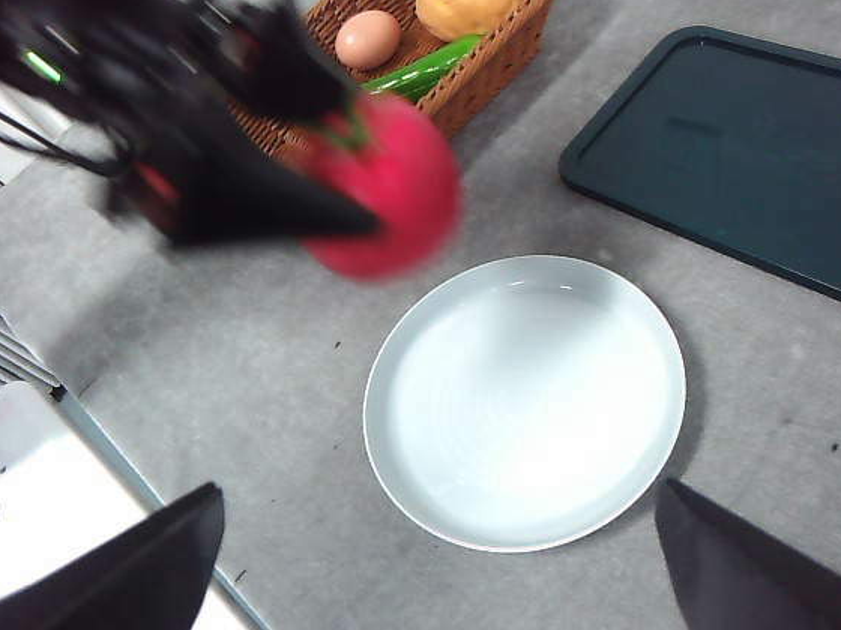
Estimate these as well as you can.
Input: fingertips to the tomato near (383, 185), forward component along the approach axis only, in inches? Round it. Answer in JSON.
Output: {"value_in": 6}
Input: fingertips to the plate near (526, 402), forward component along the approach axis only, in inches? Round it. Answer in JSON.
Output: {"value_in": 10}
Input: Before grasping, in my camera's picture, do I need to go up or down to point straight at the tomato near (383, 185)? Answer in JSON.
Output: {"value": "up"}
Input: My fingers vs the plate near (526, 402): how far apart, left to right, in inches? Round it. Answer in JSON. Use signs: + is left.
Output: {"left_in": -2}
